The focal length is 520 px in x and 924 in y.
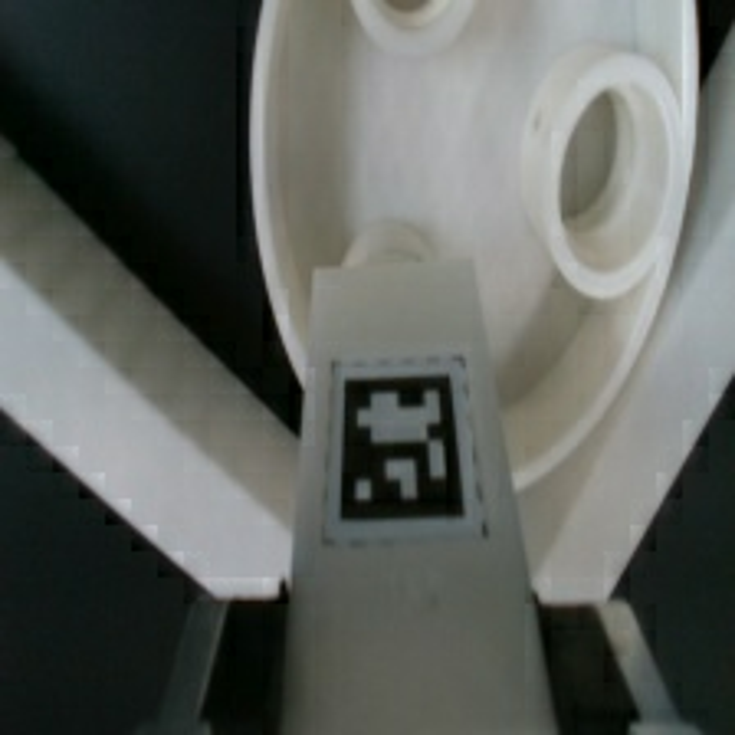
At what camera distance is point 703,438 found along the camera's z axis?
17.1 cm

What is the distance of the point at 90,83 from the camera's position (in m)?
0.139

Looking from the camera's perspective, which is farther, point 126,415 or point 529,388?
point 529,388

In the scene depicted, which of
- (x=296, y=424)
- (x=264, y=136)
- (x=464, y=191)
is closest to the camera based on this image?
(x=264, y=136)

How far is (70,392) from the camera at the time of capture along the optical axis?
126 mm

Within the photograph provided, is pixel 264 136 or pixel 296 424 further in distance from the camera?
pixel 296 424

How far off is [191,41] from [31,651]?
131 millimetres

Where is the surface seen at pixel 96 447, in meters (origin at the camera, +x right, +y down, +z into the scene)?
(-0.069, 0.012, 0.129)

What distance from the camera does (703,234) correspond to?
4.98 inches

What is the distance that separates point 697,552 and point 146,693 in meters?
0.195

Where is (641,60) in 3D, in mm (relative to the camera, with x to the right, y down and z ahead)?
(60, -38, 117)

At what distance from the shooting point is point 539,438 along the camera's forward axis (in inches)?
5.74

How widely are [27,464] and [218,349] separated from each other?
0.212 ft

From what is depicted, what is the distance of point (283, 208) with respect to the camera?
13.4 centimetres

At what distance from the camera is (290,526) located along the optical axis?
14.0 cm

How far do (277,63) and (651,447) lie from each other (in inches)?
4.32

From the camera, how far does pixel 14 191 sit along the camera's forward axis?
0.438 feet

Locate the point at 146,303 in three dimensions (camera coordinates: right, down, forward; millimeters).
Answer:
(-65, -9, 148)

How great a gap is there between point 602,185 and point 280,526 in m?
0.103

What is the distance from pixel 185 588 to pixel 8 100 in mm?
96

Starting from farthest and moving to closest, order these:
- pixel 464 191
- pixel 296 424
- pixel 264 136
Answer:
pixel 296 424 > pixel 464 191 > pixel 264 136

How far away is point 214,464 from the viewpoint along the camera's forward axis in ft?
0.437

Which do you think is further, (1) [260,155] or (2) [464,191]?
(2) [464,191]
